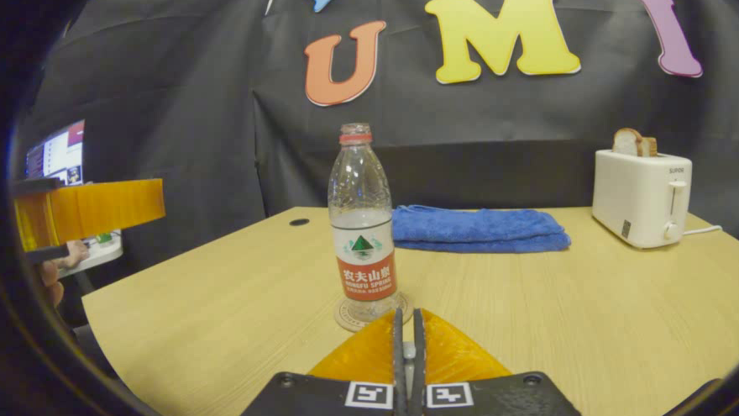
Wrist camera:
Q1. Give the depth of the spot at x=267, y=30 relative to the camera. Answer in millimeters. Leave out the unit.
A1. 892

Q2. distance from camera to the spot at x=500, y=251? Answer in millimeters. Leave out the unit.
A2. 386

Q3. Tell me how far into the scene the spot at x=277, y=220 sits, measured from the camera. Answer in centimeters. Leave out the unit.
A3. 77.7

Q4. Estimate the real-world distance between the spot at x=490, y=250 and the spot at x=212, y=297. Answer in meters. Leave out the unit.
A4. 0.447

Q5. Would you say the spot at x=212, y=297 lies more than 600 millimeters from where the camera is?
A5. Nope

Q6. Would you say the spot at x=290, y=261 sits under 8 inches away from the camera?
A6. Nope

